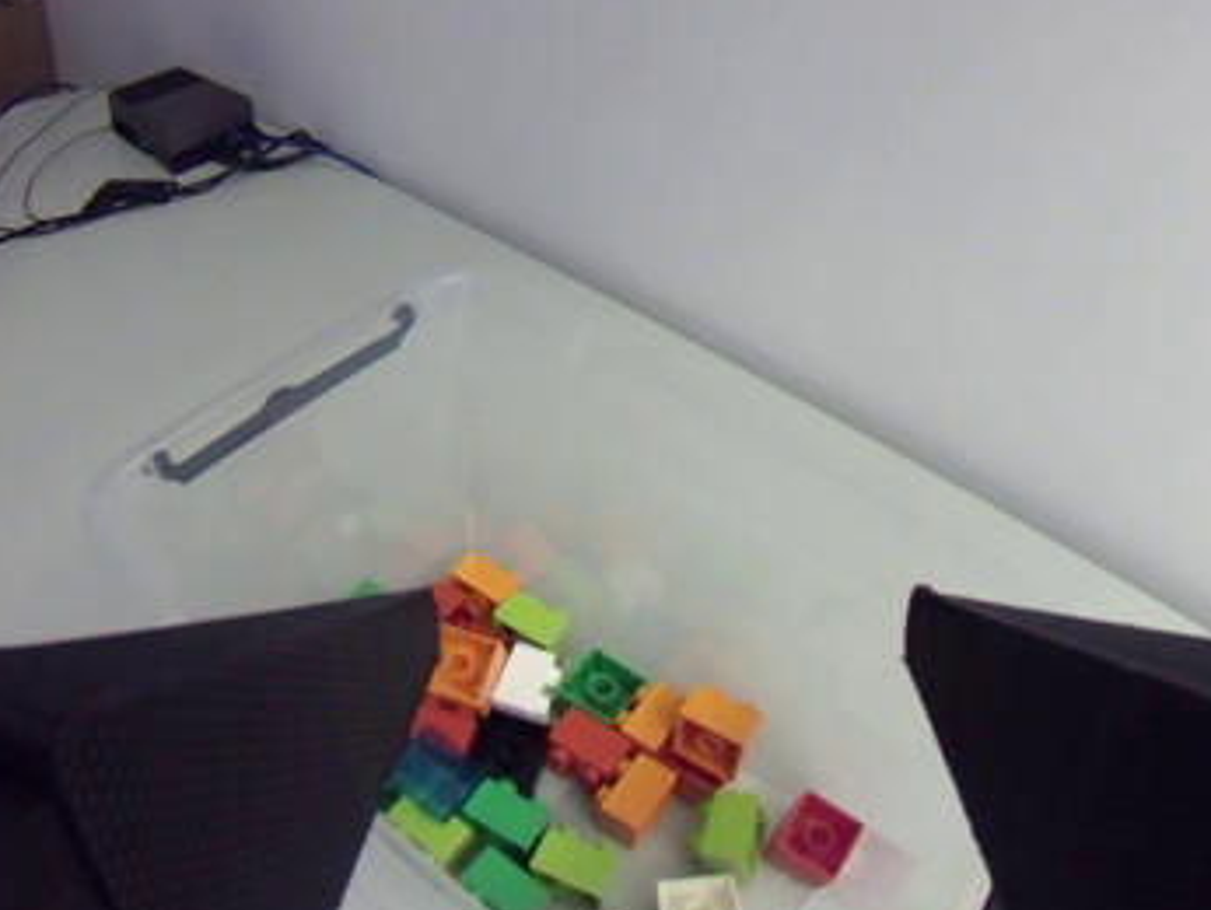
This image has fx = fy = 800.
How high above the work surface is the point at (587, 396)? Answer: 15.4 cm.
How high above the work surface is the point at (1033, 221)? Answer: 18.8 cm.
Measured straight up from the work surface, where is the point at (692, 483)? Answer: 14.3 cm.
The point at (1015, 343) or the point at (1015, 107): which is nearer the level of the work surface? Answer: The point at (1015, 343).
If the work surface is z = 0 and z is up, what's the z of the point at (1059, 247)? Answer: 18.0 cm.
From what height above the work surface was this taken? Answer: 35.3 cm.
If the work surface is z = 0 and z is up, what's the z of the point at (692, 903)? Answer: 2.4 cm.
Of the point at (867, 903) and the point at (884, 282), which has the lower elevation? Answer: The point at (867, 903).
